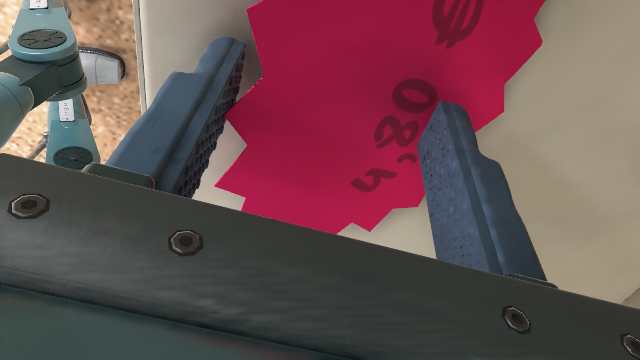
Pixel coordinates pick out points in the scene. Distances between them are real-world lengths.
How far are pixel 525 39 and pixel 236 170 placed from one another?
11.3 cm

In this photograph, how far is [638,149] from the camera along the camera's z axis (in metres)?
0.207

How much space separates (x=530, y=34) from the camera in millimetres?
156

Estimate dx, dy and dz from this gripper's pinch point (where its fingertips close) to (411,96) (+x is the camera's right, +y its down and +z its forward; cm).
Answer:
(2.6, -0.1, 0.4)

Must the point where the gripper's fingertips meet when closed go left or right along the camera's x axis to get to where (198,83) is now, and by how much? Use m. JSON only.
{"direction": "left", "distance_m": 0.037}

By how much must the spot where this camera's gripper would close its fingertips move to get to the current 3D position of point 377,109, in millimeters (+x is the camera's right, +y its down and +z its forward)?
(14, 4, 1)

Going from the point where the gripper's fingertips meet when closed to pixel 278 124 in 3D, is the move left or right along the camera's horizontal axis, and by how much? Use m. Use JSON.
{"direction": "left", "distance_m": 0.019}

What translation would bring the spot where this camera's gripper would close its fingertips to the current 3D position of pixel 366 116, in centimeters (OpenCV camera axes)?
(1.0, 0.7, 0.1)

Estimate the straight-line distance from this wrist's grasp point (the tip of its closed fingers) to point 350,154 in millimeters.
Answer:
24

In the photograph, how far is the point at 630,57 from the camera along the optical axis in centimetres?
17.1

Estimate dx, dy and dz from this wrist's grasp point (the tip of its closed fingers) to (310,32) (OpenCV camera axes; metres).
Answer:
(-0.009, -0.011, -0.032)

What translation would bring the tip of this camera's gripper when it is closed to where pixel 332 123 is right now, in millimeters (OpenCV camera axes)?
(-2, 10, -3)

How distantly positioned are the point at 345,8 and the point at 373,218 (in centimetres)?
10.9

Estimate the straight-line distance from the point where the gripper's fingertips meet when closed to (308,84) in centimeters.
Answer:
2.3

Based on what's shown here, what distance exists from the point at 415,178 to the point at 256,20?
4.34 inches

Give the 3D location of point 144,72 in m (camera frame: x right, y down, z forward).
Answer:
(-0.062, -0.038, 0.154)

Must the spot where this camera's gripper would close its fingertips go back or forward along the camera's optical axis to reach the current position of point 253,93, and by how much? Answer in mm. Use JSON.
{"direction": "back", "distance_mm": 28}

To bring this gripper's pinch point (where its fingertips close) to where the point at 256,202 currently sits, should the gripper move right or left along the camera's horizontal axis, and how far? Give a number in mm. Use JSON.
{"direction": "left", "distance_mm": 29}

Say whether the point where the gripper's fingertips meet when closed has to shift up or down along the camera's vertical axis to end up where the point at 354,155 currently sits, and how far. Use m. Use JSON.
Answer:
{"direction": "down", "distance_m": 0.020}

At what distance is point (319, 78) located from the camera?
130 mm
